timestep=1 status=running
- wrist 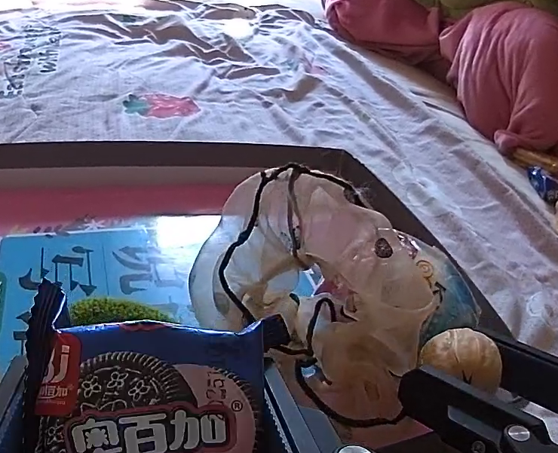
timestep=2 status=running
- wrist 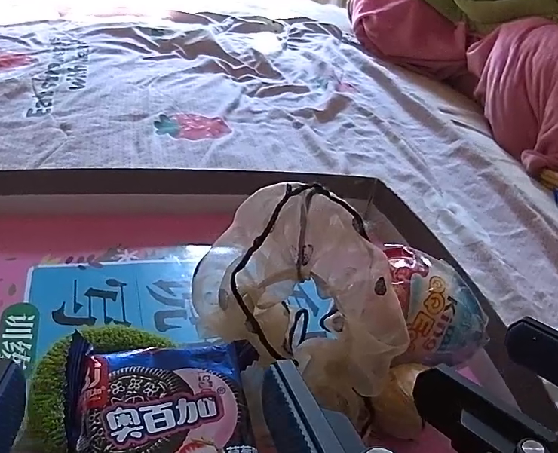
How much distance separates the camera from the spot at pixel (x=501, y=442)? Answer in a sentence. The spot at pixel (x=501, y=442) is at a depth of 10.7 cm.
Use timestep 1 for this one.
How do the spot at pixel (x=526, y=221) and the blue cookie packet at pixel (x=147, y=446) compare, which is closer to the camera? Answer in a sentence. Comparing the spot at pixel (x=526, y=221) with the blue cookie packet at pixel (x=147, y=446), the nearer to the camera is the blue cookie packet at pixel (x=147, y=446).
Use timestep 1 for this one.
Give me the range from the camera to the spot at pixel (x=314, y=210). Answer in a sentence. The distance from the camera to the spot at pixel (x=314, y=210) is 16.6 cm.
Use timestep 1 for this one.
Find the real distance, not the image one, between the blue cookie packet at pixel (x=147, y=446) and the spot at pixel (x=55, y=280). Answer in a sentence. Going straight from the blue cookie packet at pixel (x=147, y=446) to the spot at pixel (x=55, y=280) covers 14.8 cm.
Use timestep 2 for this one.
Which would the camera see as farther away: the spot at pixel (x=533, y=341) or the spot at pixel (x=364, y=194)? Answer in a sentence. Depth comparison of the spot at pixel (x=533, y=341) and the spot at pixel (x=364, y=194): the farther is the spot at pixel (x=364, y=194).
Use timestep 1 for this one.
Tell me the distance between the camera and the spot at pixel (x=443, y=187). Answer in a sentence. Relative to the camera, the spot at pixel (x=443, y=187) sits at a depth of 43.7 cm.
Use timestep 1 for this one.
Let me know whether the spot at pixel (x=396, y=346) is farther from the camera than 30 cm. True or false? False
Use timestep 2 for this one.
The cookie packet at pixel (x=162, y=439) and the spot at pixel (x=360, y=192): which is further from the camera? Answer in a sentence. Of the two, the cookie packet at pixel (x=162, y=439) and the spot at pixel (x=360, y=192), the farther is the spot at pixel (x=360, y=192).
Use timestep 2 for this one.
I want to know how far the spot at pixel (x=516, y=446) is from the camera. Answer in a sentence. Measured from the camera, the spot at pixel (x=516, y=446) is 10.1 cm away.
